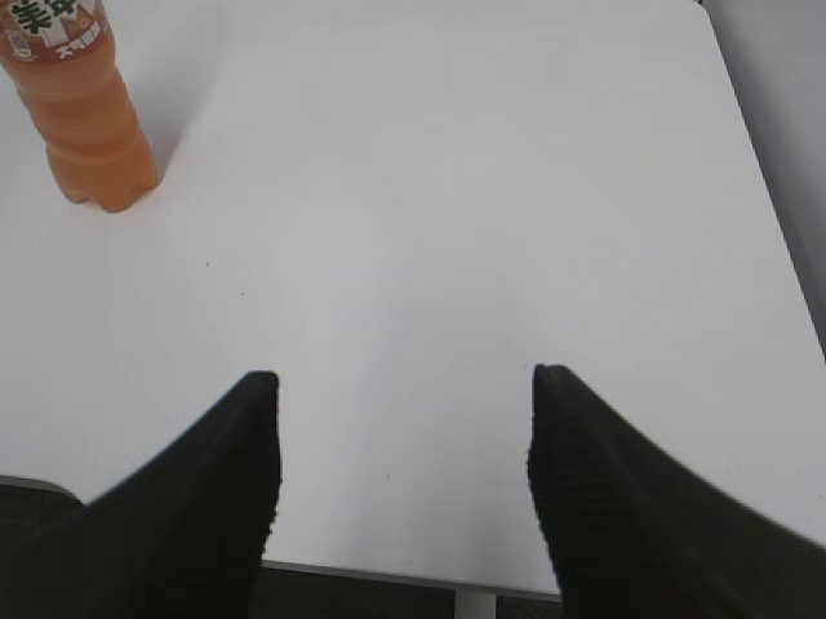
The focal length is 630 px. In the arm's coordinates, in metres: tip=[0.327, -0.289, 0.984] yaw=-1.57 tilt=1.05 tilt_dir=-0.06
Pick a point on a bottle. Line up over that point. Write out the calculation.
Bottle: at (56, 41)
Where the gripper would land: (350, 611)
Gap right in the image ≈ -0.165 m
Gap up in the image ≈ 0.244 m
Image right, in the arm's axes = (cos(yaw), sin(yaw)) = (cos(-1.57), sin(-1.57)) = (0.001, -1.000)
Image up, in the arm's axes = (-sin(yaw), cos(yaw)) = (1.000, 0.001)
Move = gap right * image right + gap up * image up = -0.165 * (0.001, -1.000) + 0.244 * (1.000, 0.001) = (0.244, 0.165) m
Target = tip + move = (0.327, -0.289) + (0.244, 0.165) = (0.571, -0.124) m
Distance to move = sqrt(0.244^2 + 0.165^2) = 0.295 m
Lined up before the move (within 0.02 m)? 0.295 >= 0.02, so no
